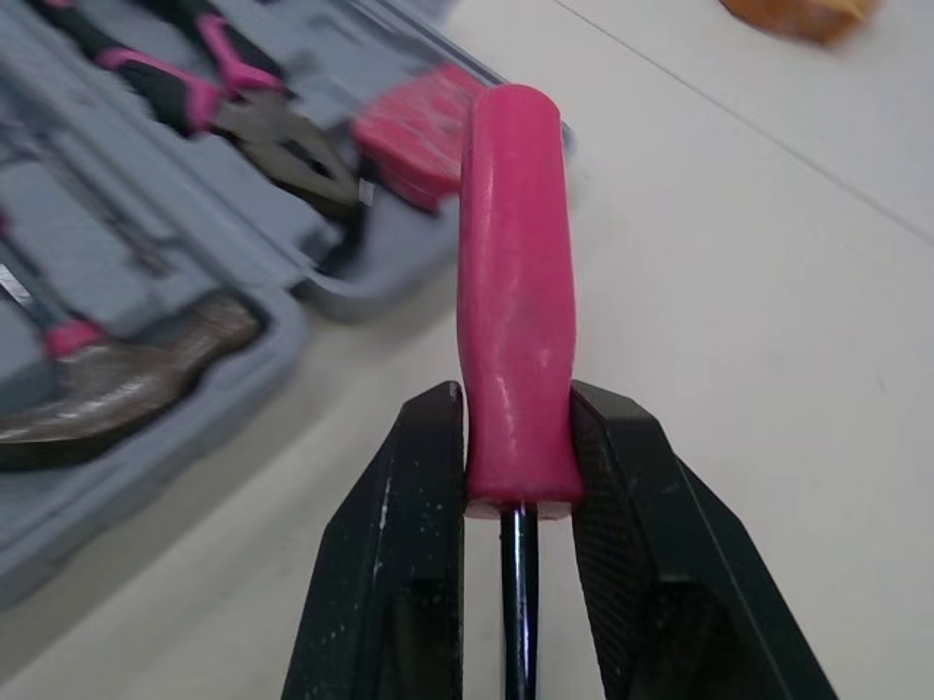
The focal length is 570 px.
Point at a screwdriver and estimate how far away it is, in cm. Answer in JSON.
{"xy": [514, 292], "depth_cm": 9.4}
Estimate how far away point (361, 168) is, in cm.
19.3
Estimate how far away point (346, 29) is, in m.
0.238
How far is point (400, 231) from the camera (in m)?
0.193
